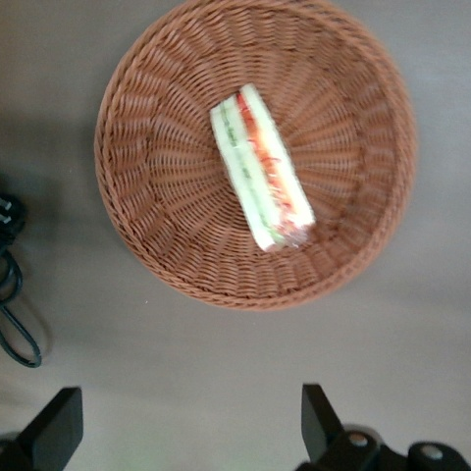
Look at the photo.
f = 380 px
Input: Which horizontal direction in the frame leads the sandwich to the basket at [166, 216]?
Output: Left.
Input: Please say whether the sandwich is too wide for gripper fingers that open to 3 inches.
Output: No.
